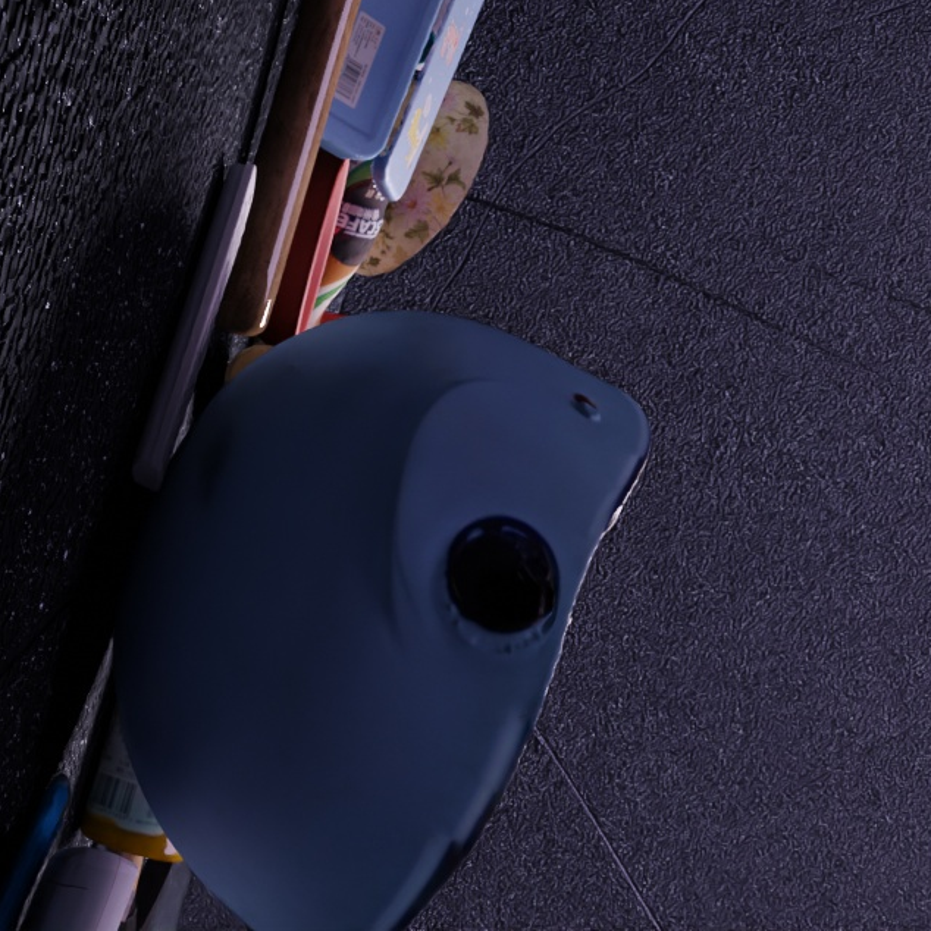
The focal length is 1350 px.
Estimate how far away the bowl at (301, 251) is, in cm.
74.5
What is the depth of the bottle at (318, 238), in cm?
83.6
